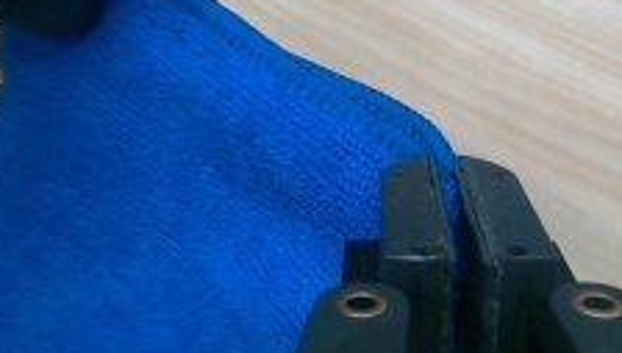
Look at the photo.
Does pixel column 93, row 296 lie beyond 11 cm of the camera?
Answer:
yes
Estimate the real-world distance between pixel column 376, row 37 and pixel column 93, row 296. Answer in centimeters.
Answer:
18.8 cm
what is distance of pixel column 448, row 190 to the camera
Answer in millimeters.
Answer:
94 mm
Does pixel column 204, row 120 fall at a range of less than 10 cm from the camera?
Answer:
no
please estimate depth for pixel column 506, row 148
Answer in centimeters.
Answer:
24.9 cm
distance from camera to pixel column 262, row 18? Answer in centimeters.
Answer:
31.8 cm
